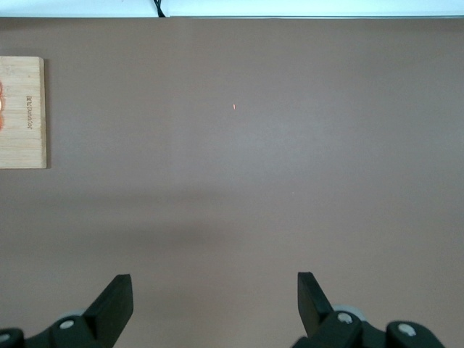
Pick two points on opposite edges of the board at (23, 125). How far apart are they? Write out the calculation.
True size ≈ 23.8 cm
Opposite edges: (23, 56), (23, 168)
Size in the image = 168 − 56 = 112 px
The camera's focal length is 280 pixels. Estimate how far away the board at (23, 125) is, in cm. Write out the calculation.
Distance = focal length × true size ÷ size in the image = 280 × 23.8 ÷ 112 = 59.5 cm
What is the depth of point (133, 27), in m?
0.606
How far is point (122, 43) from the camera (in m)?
0.607
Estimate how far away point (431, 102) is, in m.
0.622
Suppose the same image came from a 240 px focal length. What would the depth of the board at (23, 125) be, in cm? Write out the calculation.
Distance = focal length × true size ÷ size in the image = 240 × 23.8 ÷ 112 = 51.0 cm
